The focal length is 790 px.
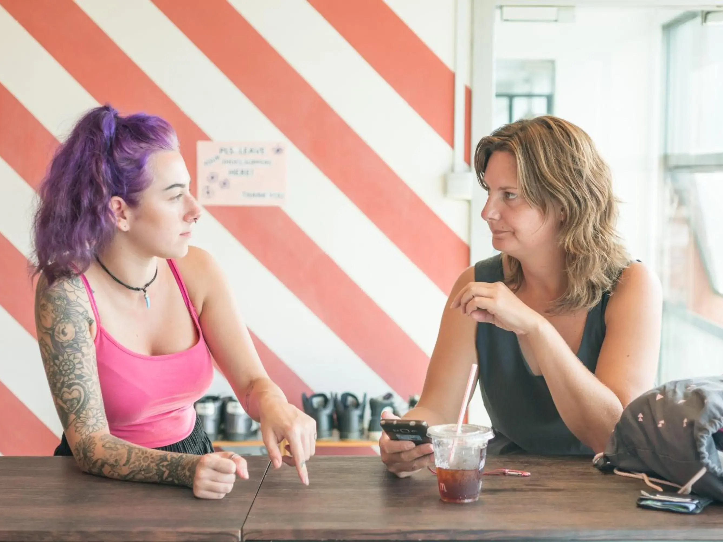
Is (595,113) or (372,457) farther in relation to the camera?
(595,113)

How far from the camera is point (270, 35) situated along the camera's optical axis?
3.00m

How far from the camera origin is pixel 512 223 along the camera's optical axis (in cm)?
177

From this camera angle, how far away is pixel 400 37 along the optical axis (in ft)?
9.87

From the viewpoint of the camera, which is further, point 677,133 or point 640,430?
point 677,133

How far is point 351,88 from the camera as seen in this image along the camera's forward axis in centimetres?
303

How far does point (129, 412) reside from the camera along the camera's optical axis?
1.76 m

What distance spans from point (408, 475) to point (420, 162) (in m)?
1.80

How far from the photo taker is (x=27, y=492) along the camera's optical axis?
1.35 metres

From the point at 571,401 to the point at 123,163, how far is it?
1.08m

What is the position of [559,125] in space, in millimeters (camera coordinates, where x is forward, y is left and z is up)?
(1777, -443, 325)

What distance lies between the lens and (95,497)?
1.33 m

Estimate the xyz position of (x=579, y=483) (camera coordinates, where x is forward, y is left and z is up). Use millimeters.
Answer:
(1385, -380, -370)

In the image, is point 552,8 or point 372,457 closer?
point 372,457

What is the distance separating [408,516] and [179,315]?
87 centimetres

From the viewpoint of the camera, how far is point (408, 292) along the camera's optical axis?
3.09 metres

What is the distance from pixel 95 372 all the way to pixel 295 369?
1.53 meters

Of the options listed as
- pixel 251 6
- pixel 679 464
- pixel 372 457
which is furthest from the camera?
pixel 251 6

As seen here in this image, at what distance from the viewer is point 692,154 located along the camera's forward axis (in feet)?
10.5

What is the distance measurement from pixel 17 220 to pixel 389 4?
165cm

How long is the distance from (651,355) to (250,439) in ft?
5.61

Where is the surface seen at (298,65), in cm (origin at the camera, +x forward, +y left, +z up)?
(301, 24, 78)

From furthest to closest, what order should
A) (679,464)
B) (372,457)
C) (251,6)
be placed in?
1. (251,6)
2. (372,457)
3. (679,464)
